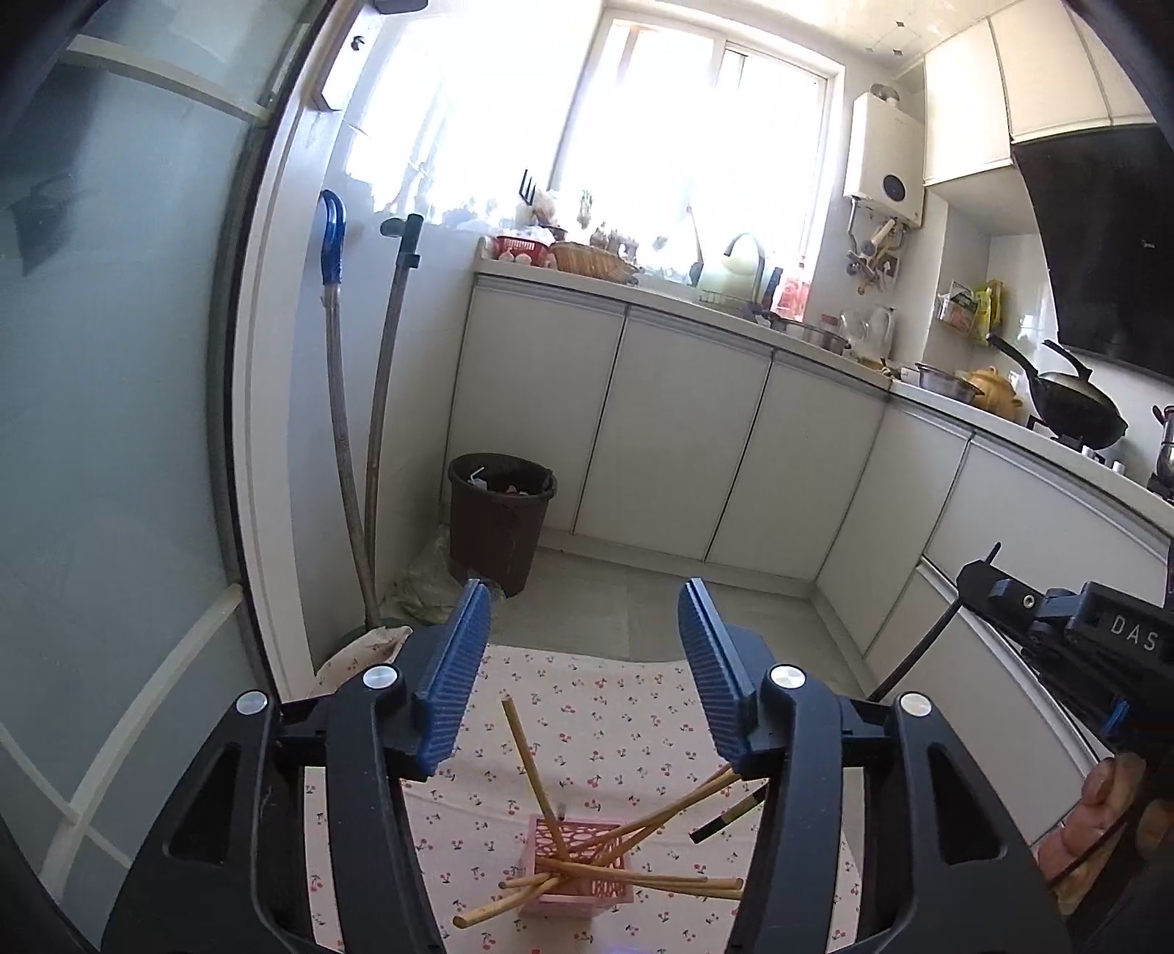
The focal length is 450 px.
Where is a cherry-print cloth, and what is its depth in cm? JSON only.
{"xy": [617, 737], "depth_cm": 46.9}
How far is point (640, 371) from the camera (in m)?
1.131
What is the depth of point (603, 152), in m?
1.499
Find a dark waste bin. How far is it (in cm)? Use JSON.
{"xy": [495, 525], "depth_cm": 98.3}
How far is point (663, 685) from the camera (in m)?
0.568
